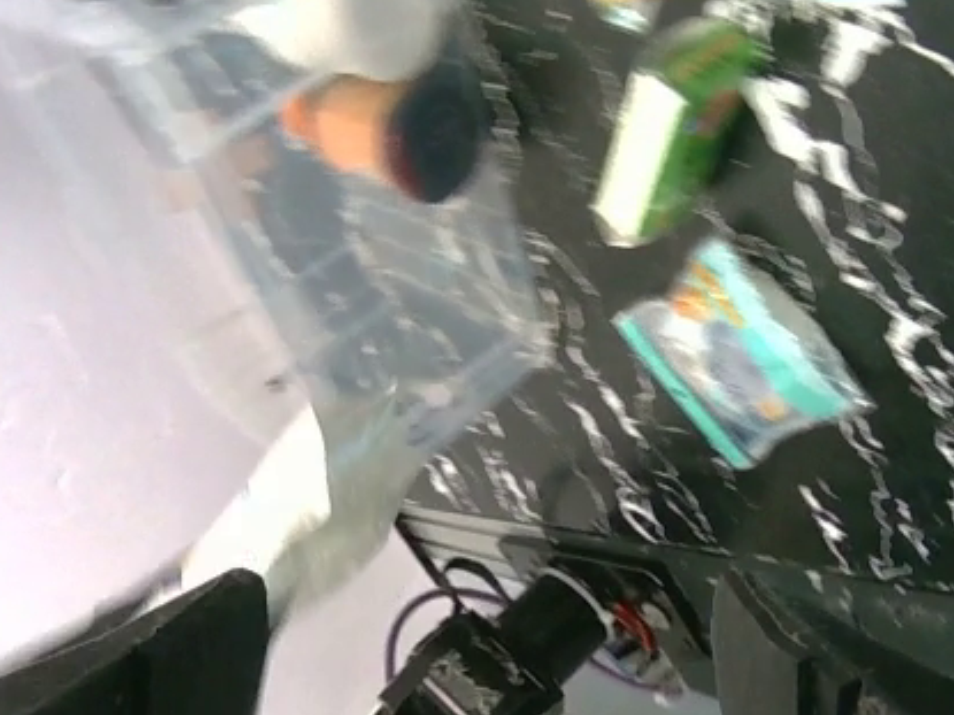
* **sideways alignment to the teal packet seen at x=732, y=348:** Right 7.8 cm
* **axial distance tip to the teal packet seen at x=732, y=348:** 15.1 cm
